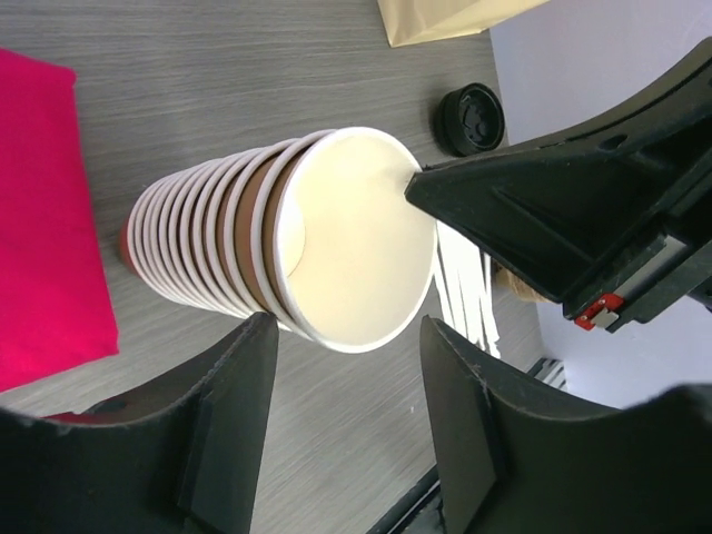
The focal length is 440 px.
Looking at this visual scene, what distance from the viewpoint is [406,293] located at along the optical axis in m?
0.200

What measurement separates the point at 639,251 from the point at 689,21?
58.0cm

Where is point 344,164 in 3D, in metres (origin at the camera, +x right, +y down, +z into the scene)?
(-0.005, -0.045, 0.186)

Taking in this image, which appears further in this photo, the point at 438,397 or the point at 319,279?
the point at 319,279

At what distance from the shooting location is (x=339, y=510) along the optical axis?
48.4cm

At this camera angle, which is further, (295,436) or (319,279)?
(295,436)

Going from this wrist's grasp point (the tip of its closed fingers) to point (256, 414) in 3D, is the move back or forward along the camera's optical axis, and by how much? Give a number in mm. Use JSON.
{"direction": "back", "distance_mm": 32}

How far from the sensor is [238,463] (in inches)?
3.94

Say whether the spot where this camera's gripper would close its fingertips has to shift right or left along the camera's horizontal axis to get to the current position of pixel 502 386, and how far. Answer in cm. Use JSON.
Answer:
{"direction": "right", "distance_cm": 3.1}

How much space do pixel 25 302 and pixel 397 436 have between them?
420 mm

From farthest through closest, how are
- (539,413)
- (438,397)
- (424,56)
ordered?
(424,56) > (438,397) > (539,413)

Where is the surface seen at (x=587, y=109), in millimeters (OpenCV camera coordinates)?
(346, -239, 648)

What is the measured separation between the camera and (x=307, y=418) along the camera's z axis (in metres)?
0.456

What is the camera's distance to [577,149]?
15.7cm

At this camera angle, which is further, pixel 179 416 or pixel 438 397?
pixel 438 397

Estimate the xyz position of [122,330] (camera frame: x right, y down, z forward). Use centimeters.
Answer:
(-18.3, 4.8, 34.0)

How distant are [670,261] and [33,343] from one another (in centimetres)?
35.1

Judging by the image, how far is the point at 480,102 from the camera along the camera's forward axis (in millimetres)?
586

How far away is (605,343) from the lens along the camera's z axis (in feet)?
2.535

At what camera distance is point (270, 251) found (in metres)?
0.150

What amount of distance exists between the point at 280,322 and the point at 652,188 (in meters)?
0.141

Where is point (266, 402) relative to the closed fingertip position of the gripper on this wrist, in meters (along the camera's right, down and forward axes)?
(-0.024, 0.022, -0.018)

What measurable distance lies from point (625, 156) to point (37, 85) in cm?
33.5

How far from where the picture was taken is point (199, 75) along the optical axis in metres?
0.379

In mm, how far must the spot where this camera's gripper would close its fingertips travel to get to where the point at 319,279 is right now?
69

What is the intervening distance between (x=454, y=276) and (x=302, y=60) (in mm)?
339

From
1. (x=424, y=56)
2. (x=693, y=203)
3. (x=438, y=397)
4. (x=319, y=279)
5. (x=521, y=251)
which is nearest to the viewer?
(x=438, y=397)
